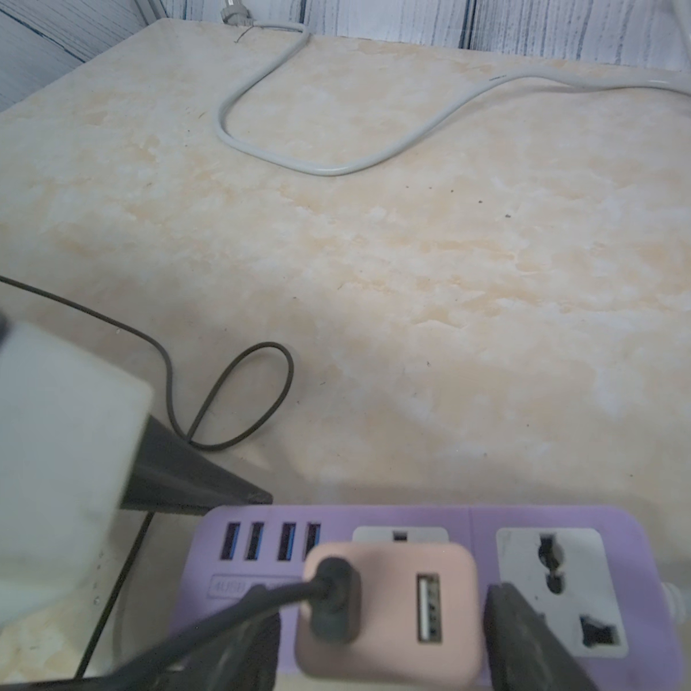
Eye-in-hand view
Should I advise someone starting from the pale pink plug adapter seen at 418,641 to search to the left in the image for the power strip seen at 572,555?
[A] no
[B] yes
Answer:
[A] no
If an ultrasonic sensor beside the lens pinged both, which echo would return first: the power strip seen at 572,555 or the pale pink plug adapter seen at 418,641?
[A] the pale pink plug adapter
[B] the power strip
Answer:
[A] the pale pink plug adapter
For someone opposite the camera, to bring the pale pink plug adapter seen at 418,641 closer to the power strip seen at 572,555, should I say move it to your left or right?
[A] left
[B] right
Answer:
[A] left
